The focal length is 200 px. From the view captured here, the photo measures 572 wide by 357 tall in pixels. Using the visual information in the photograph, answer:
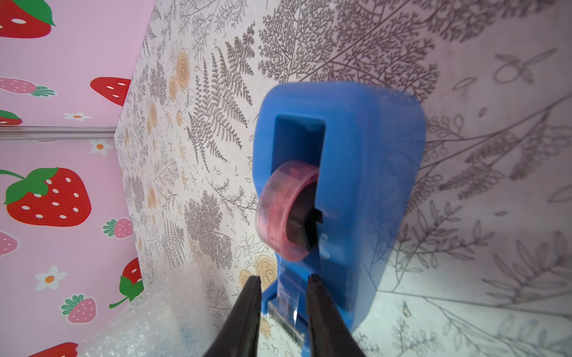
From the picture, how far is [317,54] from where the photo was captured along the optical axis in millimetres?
115

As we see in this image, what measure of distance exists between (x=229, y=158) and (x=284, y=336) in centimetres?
15.6

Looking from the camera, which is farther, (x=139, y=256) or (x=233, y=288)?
(x=139, y=256)

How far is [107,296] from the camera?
26.55 inches

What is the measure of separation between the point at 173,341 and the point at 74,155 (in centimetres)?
78.8

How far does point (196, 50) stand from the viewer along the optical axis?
8.36 inches

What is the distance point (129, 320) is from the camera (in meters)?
0.178

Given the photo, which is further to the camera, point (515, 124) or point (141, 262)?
point (141, 262)

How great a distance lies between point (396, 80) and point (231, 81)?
0.136 meters

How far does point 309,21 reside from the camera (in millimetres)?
116

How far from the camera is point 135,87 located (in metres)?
0.409

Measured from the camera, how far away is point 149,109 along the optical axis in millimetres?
362

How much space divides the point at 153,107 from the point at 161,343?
31.5 cm

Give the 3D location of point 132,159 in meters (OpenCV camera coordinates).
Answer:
(-0.398, -0.037, 0.530)

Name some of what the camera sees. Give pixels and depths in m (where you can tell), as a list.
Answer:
- pinkish clear tape roll (288, 209)
- tape dispenser (355, 186): 0.059 m
- toothed cutter (286, 324): 0.098 m
- tape strip (286, 287): 0.109 m

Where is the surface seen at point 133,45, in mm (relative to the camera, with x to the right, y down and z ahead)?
(-287, -233, 385)

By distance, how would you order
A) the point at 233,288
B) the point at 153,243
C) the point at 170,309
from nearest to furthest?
the point at 170,309, the point at 233,288, the point at 153,243

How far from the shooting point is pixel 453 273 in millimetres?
85
